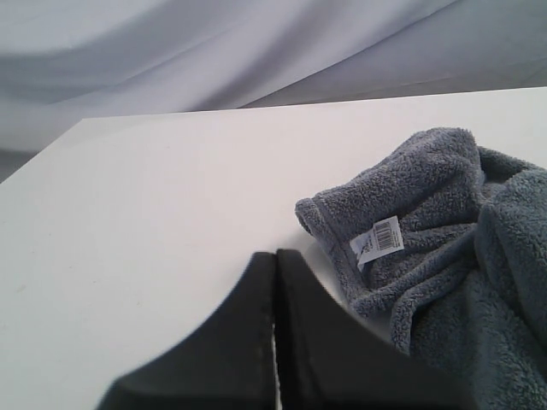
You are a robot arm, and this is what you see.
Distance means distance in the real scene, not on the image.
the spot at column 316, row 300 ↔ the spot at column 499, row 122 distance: 50.5 cm.
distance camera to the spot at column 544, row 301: 21.9 cm.
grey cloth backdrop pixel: column 214, row 51
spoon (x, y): Not in frame.
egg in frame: No.
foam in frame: No.
